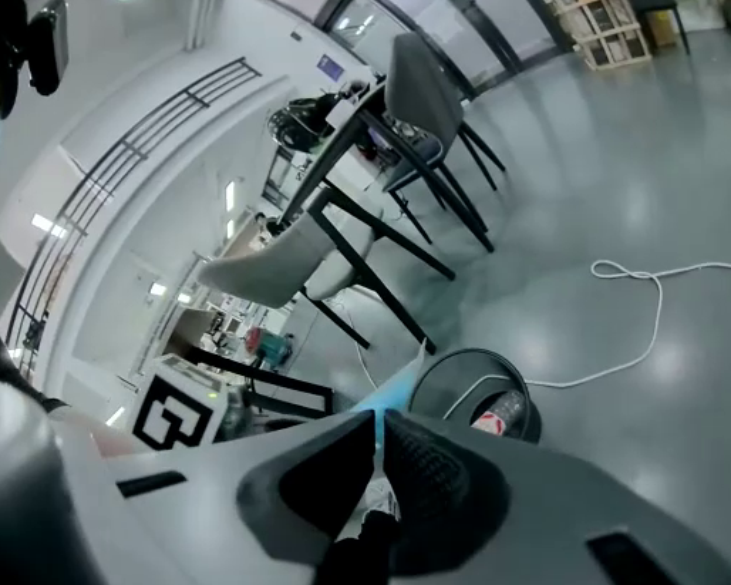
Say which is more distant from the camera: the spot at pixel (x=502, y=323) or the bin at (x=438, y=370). The spot at pixel (x=502, y=323)
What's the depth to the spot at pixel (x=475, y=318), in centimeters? 70.2 centimeters
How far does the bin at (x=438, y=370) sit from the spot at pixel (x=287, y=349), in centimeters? 200.4 centimeters
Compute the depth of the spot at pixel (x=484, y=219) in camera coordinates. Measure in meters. 0.943 meters
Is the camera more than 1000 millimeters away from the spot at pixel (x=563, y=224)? No
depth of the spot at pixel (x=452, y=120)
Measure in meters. 0.669 meters
